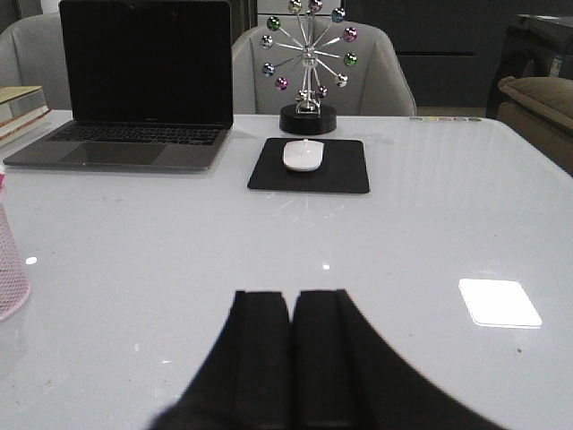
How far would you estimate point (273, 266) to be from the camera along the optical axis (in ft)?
1.430

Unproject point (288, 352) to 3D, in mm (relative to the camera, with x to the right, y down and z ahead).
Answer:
(1, 31, 92)

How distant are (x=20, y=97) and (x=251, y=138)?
392mm

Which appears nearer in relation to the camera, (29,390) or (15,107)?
(29,390)

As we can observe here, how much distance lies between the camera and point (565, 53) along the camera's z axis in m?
1.534

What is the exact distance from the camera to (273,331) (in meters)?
0.095

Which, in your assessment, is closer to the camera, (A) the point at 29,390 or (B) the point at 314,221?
(A) the point at 29,390

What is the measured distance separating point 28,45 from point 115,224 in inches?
34.85

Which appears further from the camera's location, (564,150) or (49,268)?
(564,150)

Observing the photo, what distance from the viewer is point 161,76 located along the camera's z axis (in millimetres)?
790

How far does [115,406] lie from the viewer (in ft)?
0.973

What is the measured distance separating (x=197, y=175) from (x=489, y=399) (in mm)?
453

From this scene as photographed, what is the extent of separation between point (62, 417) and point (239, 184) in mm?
367

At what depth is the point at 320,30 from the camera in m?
1.007

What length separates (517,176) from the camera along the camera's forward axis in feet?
2.045

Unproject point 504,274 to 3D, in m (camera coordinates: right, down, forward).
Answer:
(0.210, 0.066, 0.423)

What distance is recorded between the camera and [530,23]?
1.823 m

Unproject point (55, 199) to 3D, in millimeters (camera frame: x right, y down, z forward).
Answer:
(-288, -7, 563)

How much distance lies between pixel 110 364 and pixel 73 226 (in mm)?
228

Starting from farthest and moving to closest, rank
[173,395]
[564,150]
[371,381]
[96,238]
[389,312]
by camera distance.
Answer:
[564,150] > [96,238] > [389,312] > [173,395] > [371,381]

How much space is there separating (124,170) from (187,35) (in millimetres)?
278

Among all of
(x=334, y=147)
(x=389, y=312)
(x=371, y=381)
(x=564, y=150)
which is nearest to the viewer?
(x=371, y=381)

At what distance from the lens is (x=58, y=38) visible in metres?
1.156
